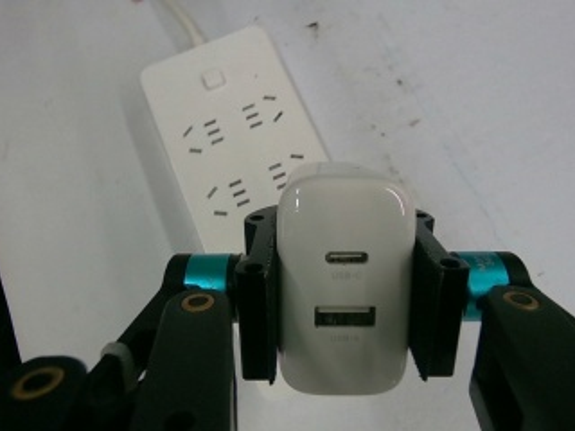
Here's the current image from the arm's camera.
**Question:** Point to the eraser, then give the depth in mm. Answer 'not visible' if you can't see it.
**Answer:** not visible

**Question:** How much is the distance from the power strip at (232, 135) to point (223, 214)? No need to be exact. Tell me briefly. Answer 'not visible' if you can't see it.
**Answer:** Point (223, 214) lies at a distance from the power strip at (232, 135) of about 49 millimeters.

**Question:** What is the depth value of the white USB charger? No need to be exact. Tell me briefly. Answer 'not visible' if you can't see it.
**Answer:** The camera is separated from the white USB charger by 87 millimeters.

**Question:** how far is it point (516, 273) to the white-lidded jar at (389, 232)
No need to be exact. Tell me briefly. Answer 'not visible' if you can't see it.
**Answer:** not visible

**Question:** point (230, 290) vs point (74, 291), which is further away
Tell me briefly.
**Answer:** Ranking point (230, 290) and point (74, 291) by depth, the farther comes out as point (74, 291).

